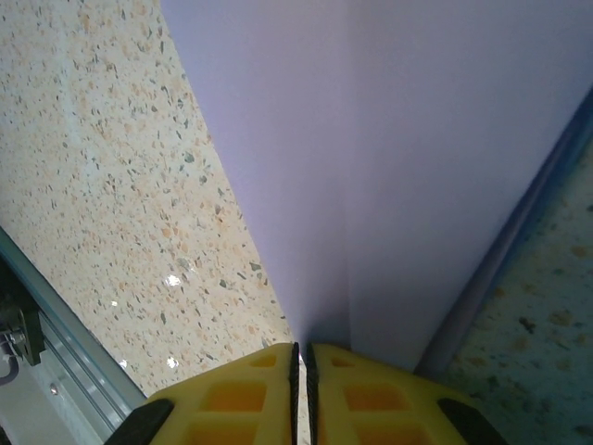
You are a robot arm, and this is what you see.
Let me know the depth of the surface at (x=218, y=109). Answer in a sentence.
From the viewpoint of this photo, the surface at (x=218, y=109) is 90 mm away.
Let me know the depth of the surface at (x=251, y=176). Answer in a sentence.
From the viewpoint of this photo, the surface at (x=251, y=176) is 89 mm away.
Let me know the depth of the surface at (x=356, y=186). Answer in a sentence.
From the viewpoint of this photo, the surface at (x=356, y=186) is 71 mm away.
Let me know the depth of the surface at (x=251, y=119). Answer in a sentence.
From the viewpoint of this photo, the surface at (x=251, y=119) is 82 mm away.
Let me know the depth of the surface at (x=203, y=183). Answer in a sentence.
From the viewpoint of this photo, the surface at (x=203, y=183) is 106 mm away.
